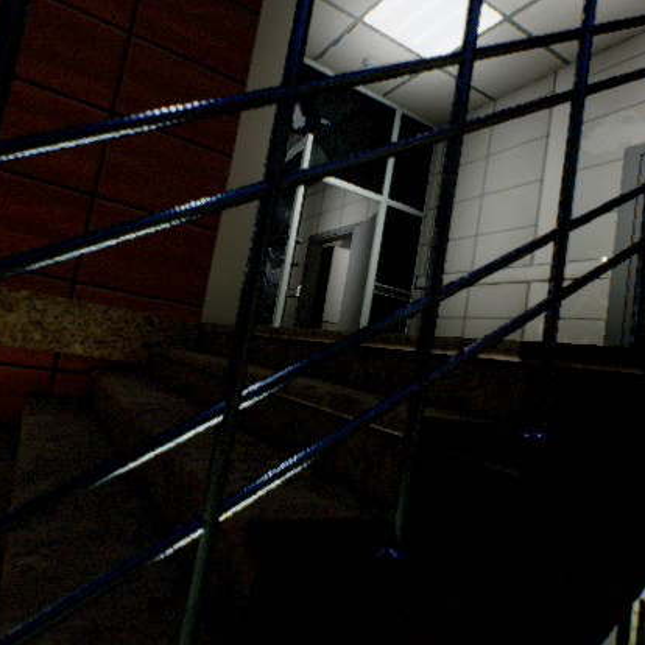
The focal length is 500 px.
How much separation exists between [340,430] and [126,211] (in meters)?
2.71

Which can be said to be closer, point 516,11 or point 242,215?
point 242,215

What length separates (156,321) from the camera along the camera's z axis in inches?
119

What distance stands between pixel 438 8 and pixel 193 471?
4.99 m

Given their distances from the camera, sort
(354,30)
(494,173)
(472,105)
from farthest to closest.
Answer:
(472,105) → (494,173) → (354,30)

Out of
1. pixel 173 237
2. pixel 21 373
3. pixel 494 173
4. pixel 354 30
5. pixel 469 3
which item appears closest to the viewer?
pixel 469 3

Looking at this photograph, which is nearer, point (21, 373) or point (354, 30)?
point (21, 373)

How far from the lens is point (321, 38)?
17.3 feet

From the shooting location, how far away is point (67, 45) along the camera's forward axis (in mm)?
2780

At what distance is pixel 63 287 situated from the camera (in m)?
2.80

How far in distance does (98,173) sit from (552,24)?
4.22 metres

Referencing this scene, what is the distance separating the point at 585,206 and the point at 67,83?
4.31 meters

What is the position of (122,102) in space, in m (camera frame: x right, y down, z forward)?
(-1.17, -1.30, 2.92)

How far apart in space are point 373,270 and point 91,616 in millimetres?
5651

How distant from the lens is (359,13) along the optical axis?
15.7 feet

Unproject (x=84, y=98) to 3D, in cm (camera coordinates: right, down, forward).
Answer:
(-134, -127, 283)

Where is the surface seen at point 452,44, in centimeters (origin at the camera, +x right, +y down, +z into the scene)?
(134, -285, 500)

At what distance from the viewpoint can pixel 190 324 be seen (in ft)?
10.2

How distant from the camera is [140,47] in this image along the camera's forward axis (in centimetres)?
297

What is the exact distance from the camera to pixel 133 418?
154 centimetres

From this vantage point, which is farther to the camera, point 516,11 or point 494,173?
point 494,173

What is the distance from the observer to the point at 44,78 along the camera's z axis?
2.73 metres

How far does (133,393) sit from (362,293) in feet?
17.0
